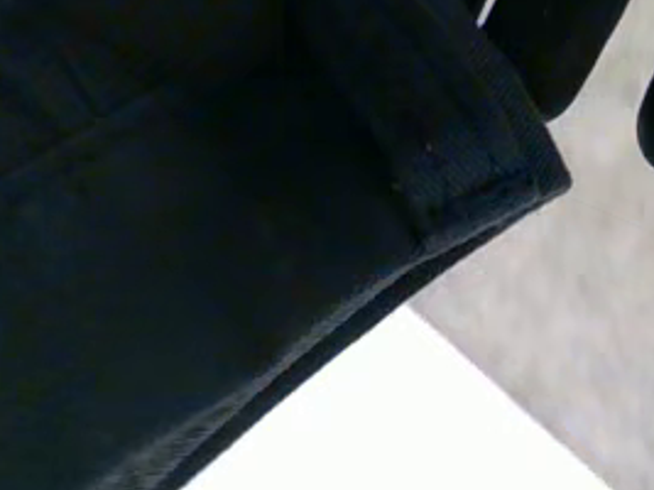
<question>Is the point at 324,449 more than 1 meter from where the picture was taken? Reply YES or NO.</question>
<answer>NO</answer>
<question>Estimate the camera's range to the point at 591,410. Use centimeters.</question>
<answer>Maybe 58.8 centimeters.</answer>
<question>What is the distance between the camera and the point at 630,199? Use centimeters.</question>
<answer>It's about 55.1 centimeters away.</answer>
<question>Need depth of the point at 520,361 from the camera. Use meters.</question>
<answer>0.600 meters or so.</answer>
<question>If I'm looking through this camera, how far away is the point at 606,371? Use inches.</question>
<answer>Roughly 22.8 inches from the viewpoint.</answer>
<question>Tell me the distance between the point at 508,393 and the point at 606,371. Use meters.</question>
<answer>Close to 0.064 meters.</answer>
